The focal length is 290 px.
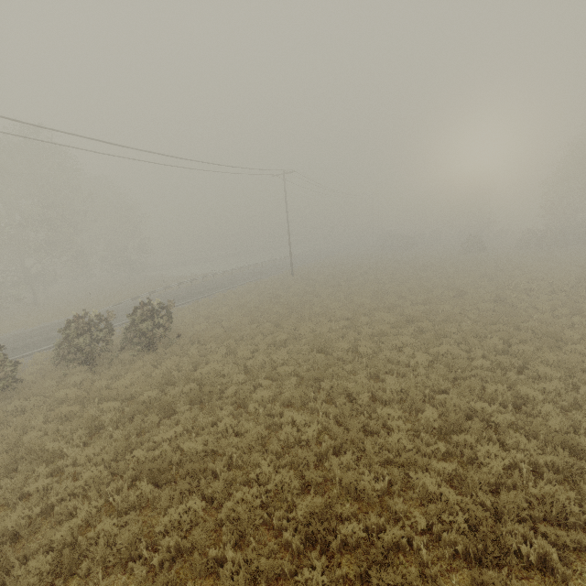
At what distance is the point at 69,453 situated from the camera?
26.5 feet

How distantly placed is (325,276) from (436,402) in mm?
24405

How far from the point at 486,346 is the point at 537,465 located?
6.08m

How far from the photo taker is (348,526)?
5.28m

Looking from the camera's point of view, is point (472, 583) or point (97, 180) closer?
point (472, 583)

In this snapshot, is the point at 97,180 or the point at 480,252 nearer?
the point at 480,252

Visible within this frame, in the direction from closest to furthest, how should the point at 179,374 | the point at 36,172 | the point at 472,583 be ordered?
the point at 472,583
the point at 179,374
the point at 36,172

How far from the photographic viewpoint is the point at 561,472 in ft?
20.4

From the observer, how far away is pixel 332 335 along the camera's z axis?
14.6 metres

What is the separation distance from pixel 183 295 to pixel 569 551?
97.9ft

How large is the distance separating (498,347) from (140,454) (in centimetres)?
1299

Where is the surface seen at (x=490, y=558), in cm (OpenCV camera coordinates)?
(305, 410, 454)

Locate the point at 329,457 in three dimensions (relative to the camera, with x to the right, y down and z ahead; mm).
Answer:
(887, 4030, 7184)

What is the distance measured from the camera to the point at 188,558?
16.7 feet

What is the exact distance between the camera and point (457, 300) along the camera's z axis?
18.2 meters

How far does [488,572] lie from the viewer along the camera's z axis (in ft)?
14.8

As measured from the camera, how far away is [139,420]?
30.3ft

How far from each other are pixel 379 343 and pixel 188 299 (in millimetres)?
19771

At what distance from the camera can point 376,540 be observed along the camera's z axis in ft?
16.8

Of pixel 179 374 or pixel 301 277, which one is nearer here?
pixel 179 374

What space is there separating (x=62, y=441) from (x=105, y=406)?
146cm

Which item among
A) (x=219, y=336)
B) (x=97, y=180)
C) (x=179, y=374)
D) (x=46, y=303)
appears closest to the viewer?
(x=179, y=374)
